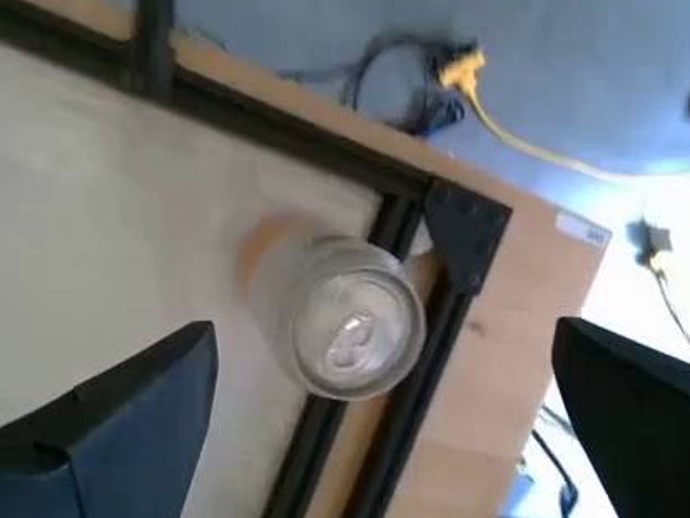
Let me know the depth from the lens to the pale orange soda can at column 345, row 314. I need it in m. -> 0.204 m
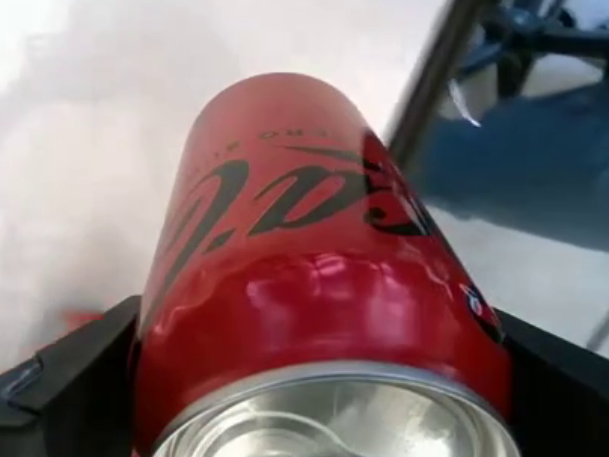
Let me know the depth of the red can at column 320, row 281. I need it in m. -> 0.068 m
